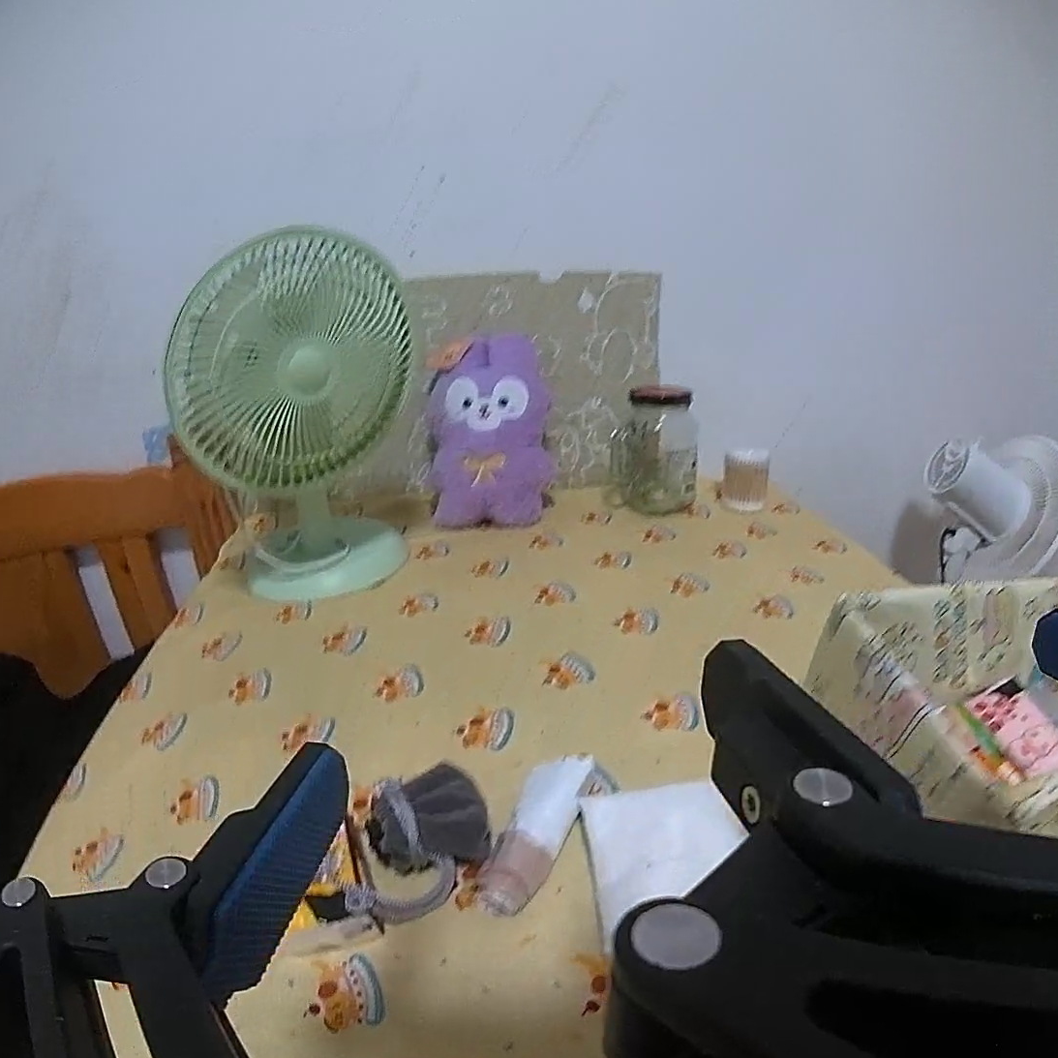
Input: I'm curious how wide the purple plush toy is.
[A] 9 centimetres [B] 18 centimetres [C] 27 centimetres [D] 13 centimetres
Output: D
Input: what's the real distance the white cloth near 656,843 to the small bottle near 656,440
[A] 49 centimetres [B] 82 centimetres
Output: A
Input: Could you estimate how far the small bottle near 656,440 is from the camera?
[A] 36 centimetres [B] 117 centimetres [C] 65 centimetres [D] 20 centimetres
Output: C
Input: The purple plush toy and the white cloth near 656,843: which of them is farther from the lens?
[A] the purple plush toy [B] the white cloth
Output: A
